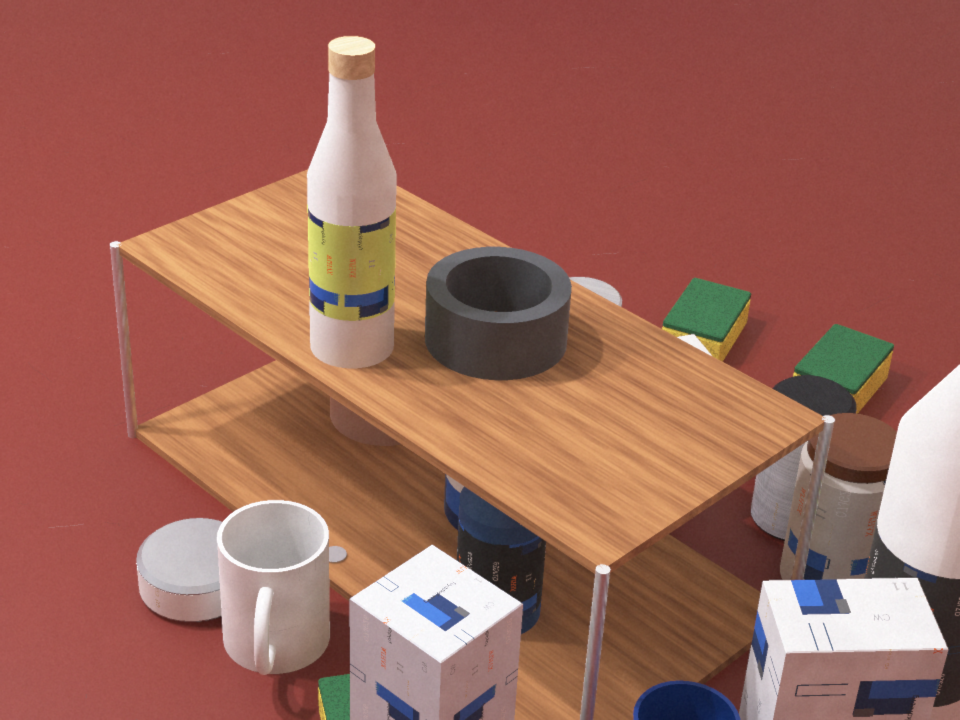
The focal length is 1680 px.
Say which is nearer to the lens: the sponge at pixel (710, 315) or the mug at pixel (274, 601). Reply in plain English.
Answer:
Should be the mug.
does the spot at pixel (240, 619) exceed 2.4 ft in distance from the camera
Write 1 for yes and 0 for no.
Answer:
1
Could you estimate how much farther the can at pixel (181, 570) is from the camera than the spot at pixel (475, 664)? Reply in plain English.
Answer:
Around 0.9 ft, I think.
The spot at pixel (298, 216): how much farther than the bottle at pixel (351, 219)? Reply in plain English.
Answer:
Close to 0.8 ft.
